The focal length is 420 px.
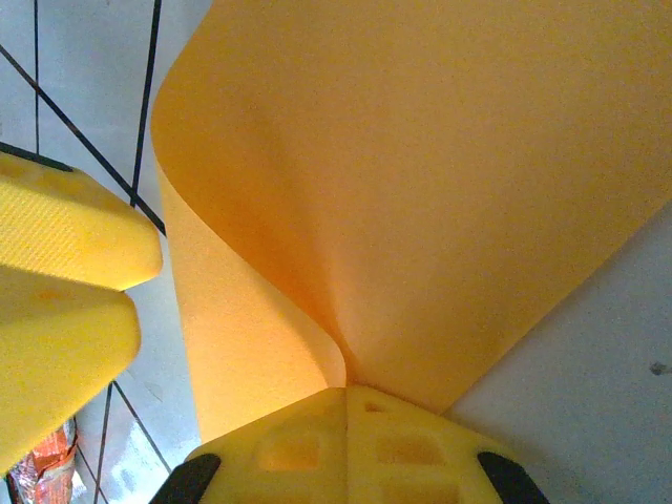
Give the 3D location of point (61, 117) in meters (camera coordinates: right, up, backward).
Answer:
(-0.121, 0.062, -0.182)

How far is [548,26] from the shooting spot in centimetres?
5.8

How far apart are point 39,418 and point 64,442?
212 mm

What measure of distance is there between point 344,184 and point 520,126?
3.5 cm

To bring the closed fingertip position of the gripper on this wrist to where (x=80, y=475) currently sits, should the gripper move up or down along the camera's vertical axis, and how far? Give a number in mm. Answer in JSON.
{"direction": "down", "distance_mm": 110}

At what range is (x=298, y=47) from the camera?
0.284ft

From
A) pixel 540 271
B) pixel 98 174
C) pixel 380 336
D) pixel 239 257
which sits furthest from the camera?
pixel 98 174

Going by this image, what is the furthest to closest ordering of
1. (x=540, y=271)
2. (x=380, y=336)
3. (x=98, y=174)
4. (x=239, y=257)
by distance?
(x=98, y=174), (x=239, y=257), (x=380, y=336), (x=540, y=271)

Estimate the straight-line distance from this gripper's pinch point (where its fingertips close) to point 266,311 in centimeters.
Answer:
3.2

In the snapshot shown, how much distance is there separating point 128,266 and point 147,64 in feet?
0.21

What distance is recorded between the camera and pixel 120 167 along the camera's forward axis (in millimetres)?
153

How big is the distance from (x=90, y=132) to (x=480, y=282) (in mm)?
163

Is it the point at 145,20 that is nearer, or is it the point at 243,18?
the point at 243,18

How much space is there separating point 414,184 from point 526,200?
0.065ft

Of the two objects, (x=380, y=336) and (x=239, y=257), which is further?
(x=239, y=257)

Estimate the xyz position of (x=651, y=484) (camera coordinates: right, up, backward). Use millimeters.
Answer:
(46, -33, -60)

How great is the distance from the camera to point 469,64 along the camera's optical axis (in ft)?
0.22

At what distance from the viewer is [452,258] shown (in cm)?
7.3

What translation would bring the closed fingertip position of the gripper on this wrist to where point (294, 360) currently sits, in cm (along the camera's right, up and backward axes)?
(-1.2, 0.8, -1.1)

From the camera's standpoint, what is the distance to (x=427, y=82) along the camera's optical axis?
71mm

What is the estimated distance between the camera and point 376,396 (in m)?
0.08

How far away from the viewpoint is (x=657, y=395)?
2.27 inches

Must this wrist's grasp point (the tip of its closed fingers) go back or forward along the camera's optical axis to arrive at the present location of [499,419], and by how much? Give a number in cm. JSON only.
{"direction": "back", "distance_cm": 1.9}

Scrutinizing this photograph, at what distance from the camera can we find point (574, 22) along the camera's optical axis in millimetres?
56

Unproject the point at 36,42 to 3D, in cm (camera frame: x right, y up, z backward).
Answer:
(-13.5, 9.7, -18.5)

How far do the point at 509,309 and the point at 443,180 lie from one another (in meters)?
0.03
